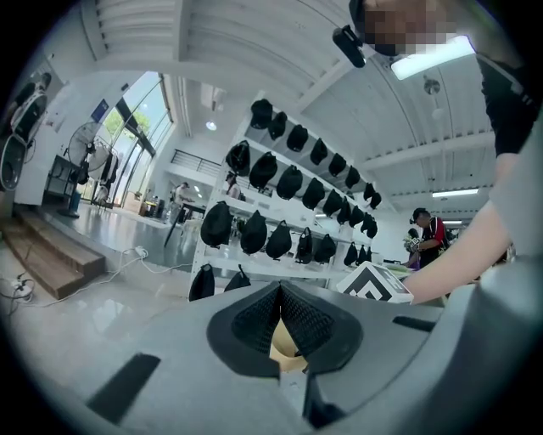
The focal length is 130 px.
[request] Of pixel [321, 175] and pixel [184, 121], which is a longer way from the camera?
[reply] pixel [184, 121]
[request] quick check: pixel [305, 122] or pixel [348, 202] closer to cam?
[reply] pixel [348, 202]
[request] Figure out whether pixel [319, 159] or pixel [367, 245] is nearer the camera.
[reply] pixel [319, 159]
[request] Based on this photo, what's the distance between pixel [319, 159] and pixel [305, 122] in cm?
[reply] approx. 116 cm
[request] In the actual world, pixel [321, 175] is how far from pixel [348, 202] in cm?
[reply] approx. 60 cm
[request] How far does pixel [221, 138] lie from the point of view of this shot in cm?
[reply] approx. 554 cm
